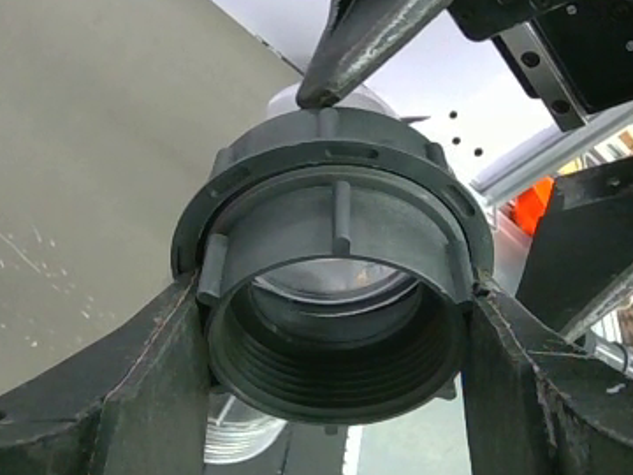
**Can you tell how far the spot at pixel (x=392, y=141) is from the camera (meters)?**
0.131 meters

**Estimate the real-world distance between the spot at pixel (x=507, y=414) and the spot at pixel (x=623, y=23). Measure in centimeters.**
14.8 centimeters

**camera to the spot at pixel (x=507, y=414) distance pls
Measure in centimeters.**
10.1 centimeters

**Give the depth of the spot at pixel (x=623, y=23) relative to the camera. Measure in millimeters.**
199 millimeters

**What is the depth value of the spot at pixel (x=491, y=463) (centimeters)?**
11.3 centimeters

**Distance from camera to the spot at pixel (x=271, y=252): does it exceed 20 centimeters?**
no

